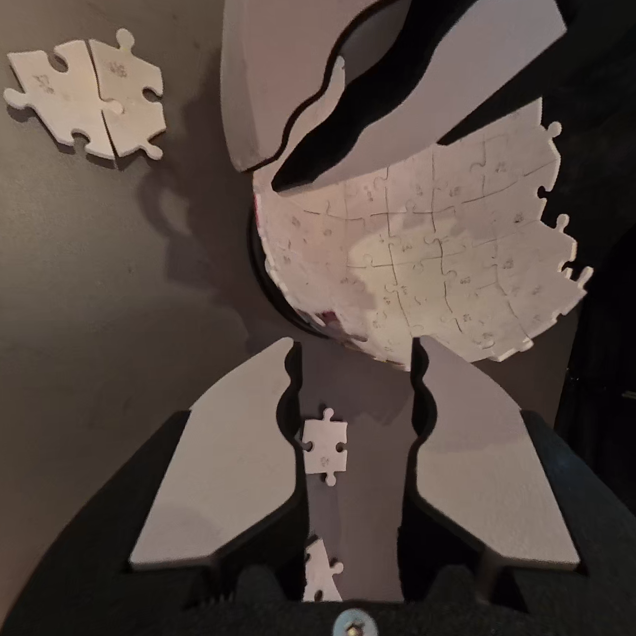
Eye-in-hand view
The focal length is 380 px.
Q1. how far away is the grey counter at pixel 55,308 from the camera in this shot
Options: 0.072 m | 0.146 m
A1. 0.146 m

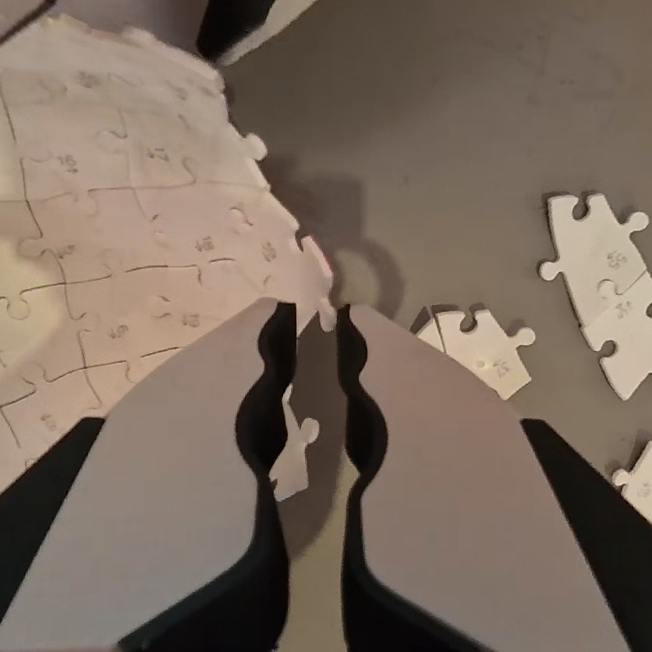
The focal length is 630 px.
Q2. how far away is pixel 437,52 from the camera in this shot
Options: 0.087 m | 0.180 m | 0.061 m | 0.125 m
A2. 0.180 m

